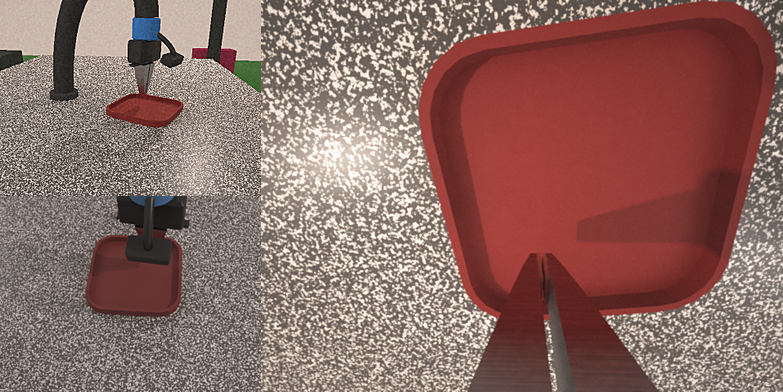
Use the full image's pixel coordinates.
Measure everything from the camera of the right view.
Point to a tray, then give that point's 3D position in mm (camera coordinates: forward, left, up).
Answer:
(601, 150), at (127, -48, 27)

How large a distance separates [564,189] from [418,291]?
0.474 feet

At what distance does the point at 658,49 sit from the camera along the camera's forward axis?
0.108 m

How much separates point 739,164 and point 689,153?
24 millimetres

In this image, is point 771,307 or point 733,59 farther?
point 771,307

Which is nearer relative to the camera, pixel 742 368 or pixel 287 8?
pixel 287 8

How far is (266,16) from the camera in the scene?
0.109 m

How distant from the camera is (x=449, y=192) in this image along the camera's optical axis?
12.7 cm

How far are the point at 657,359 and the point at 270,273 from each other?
340mm

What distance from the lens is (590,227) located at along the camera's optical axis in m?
0.145

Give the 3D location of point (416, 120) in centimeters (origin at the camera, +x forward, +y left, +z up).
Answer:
(12.6, 6.3, 4.5)

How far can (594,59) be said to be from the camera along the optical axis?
0.363 feet

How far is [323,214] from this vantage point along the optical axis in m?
0.148

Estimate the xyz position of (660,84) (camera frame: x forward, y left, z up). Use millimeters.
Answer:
(114, -76, 60)

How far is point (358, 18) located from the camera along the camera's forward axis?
0.357ft

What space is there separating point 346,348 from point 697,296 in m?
0.301

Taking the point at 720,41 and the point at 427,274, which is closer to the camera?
the point at 720,41

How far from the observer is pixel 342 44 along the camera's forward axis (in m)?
0.113
